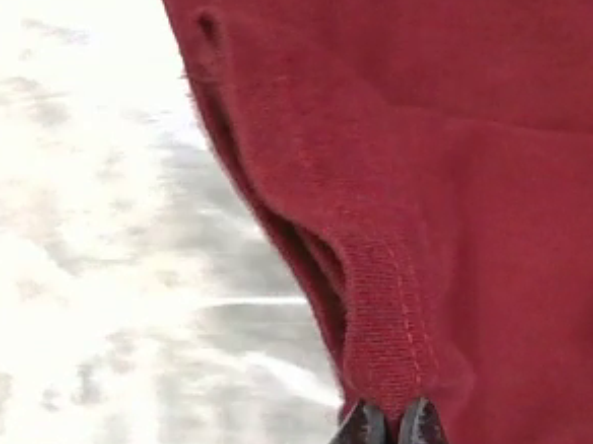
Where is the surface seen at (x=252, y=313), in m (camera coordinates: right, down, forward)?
(-0.013, 0.028, 0.245)

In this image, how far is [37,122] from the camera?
248 millimetres

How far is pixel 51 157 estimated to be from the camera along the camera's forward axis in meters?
0.248

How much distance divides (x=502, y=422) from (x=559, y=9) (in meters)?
0.123

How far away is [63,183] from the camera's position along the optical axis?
0.248m

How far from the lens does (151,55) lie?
0.245 m

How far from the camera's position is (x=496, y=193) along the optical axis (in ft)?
0.757

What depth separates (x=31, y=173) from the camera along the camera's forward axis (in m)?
0.249

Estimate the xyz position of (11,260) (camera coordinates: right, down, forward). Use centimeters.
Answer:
(-8.3, 1.2, 25.0)

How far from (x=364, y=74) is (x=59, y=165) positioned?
0.304 feet

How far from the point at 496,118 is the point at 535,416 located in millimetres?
90

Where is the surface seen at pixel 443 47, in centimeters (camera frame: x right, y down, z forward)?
(4.3, -5.0, 23.3)

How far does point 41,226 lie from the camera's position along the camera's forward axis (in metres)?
0.249

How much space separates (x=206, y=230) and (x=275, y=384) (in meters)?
0.051

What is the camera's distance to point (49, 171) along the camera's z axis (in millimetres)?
249

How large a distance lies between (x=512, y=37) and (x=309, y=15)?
0.060 metres

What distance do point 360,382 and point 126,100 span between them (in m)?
0.134

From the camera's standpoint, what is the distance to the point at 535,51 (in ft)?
0.762
